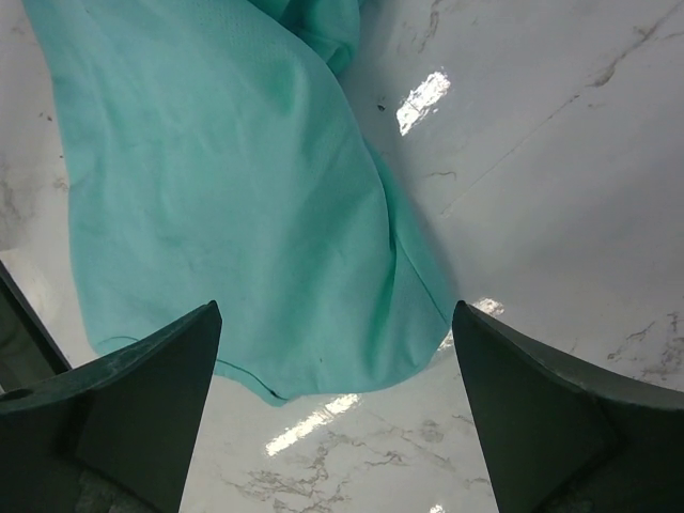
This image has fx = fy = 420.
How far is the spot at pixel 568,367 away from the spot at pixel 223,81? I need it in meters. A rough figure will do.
0.17m
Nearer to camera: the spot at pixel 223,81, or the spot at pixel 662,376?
The spot at pixel 662,376
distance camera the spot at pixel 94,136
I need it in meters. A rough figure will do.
0.28m
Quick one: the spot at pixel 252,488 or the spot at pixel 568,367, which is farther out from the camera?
The spot at pixel 252,488
